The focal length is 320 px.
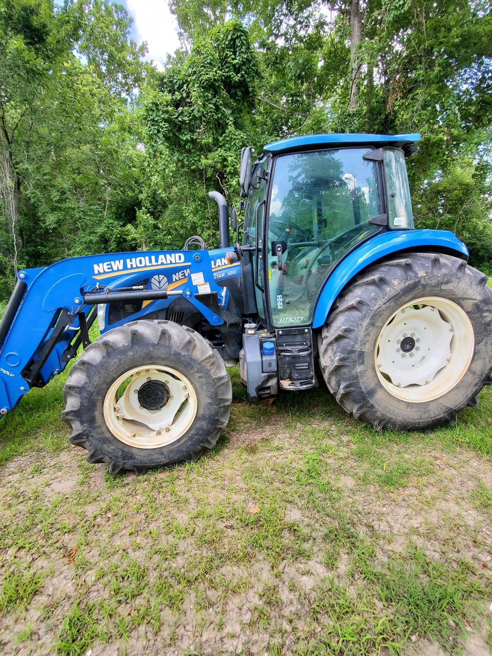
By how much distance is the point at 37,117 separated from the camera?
10970 millimetres

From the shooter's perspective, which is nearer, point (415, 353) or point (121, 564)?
point (121, 564)

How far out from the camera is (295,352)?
2615mm

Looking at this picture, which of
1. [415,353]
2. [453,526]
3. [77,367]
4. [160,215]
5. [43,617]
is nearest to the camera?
[43,617]

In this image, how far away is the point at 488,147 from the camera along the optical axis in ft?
35.2

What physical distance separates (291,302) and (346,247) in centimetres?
64

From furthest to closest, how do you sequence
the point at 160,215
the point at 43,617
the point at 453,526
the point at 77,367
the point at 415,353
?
the point at 160,215 → the point at 415,353 → the point at 77,367 → the point at 453,526 → the point at 43,617

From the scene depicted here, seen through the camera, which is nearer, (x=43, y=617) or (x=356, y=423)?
(x=43, y=617)

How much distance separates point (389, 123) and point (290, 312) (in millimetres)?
8998

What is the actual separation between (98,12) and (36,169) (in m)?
9.17

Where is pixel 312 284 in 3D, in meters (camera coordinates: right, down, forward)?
(0.56, -0.37, 2.66)

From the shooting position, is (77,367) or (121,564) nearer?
(121,564)

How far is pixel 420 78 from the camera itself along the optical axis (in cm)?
750

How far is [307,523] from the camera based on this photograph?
1.79 metres

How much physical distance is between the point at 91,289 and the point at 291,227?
1.65m

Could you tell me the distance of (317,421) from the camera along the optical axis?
2830 millimetres

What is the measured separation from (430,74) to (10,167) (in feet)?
43.3

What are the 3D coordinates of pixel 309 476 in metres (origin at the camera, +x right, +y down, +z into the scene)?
(0.43, 0.99, 2.14)

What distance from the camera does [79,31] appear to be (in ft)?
42.3

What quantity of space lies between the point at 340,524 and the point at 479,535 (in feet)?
2.34

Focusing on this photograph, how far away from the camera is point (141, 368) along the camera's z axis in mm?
2224

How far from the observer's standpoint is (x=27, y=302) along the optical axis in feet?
7.65

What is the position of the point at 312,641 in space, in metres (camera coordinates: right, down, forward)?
(0.26, 1.23, 1.27)
